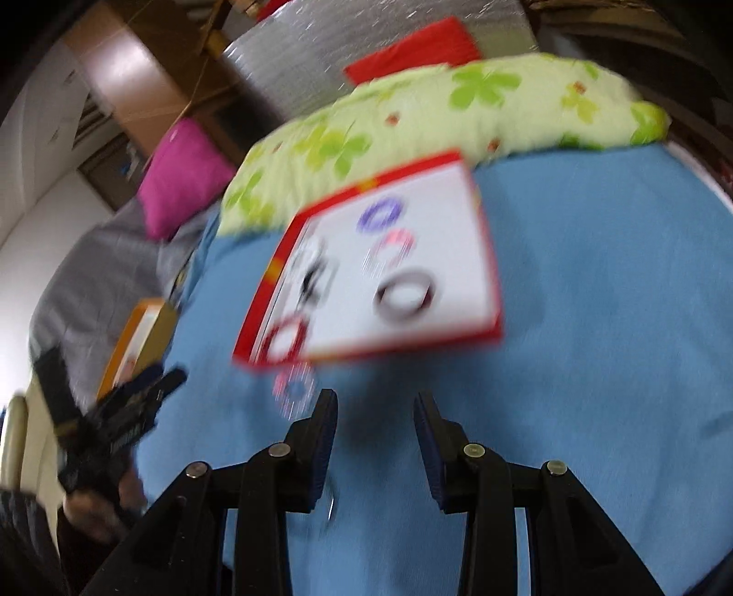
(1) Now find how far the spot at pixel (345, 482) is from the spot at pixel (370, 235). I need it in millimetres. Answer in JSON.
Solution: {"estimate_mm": 257}
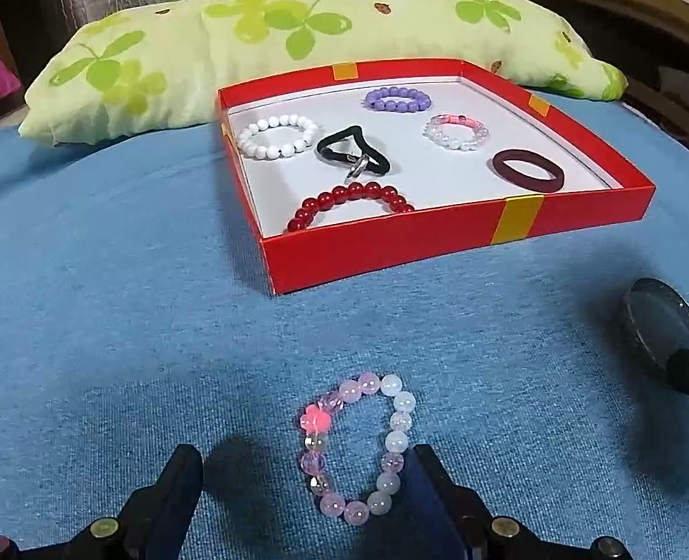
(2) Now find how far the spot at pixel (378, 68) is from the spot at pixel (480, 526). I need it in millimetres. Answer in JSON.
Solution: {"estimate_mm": 406}
